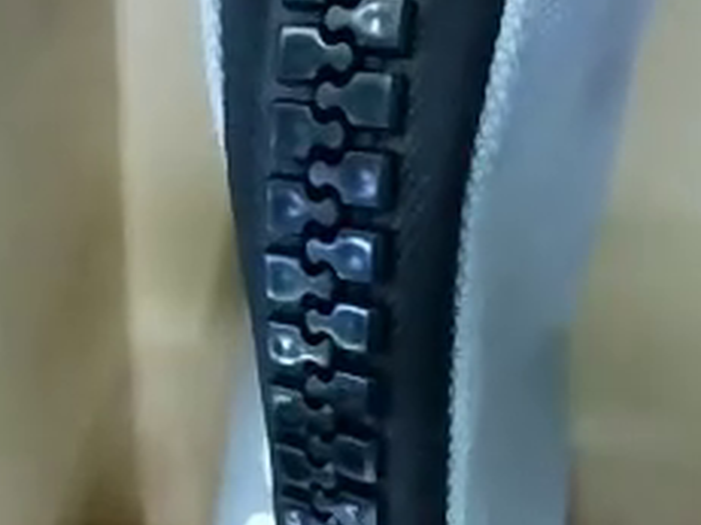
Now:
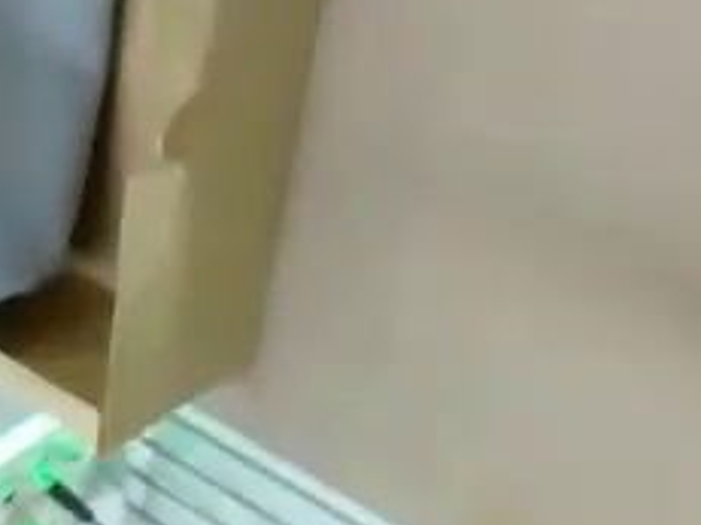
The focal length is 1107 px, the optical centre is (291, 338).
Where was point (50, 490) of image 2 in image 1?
out of view
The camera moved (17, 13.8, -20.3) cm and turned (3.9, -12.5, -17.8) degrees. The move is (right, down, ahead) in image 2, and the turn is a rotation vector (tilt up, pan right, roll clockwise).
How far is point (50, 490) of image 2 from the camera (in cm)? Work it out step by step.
Match in image 1: out of view, so can't triangulate
Depth by eye ≈ 70.3 cm
